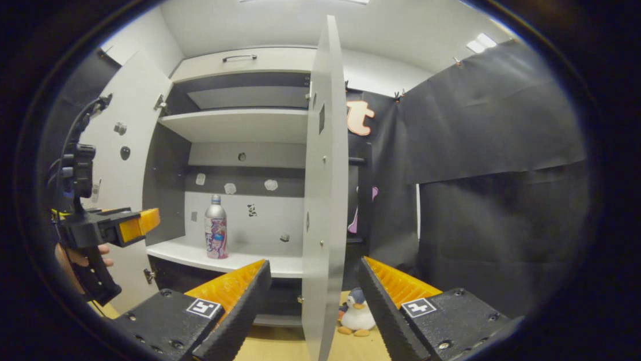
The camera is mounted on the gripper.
Is the bottle located at (216, 229) more than 30 centimetres from where the picture was taken? Answer yes or no.
=> Yes
Is the spot at (341, 105) more than 20 centimetres from where the picture was taken? Answer yes or no.
=> No
Is the spot at (444, 162) more than 50 centimetres from where the picture was taken? Answer yes or no.
=> Yes
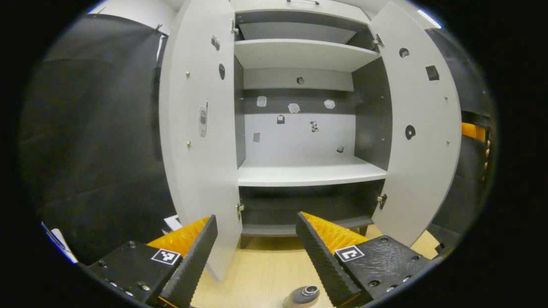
Is the grey cabinet located at (307, 174) more than 110 centimetres from where the picture was taken? Answer yes or no.
=> No
Is the spot at (204, 90) more than 42 centimetres from where the picture was taken? Answer yes or no.
=> No
Is the spot at (342, 173) more than 80 centimetres from where the picture was taken? Answer yes or no.
=> No
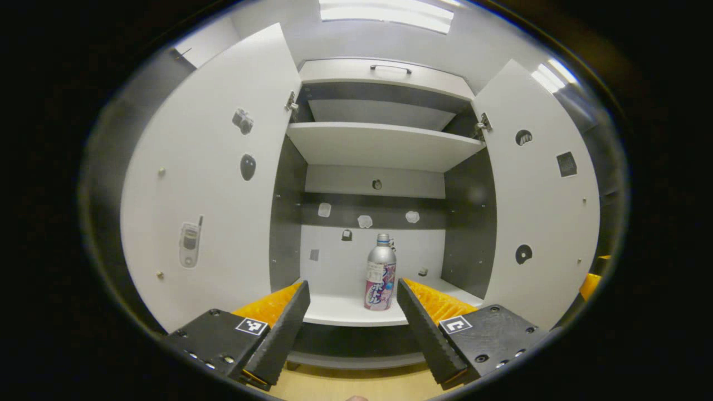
Is the silver bottle located at (380, 280) more than 10 centimetres from where the picture was taken? Answer yes or no.
=> Yes
Is the spot at (259, 258) more than 55 centimetres from where the picture was taken? Answer yes or no.
=> No
Is the spot at (477, 246) more than 20 centimetres from where the picture was taken? Answer yes or no.
=> Yes
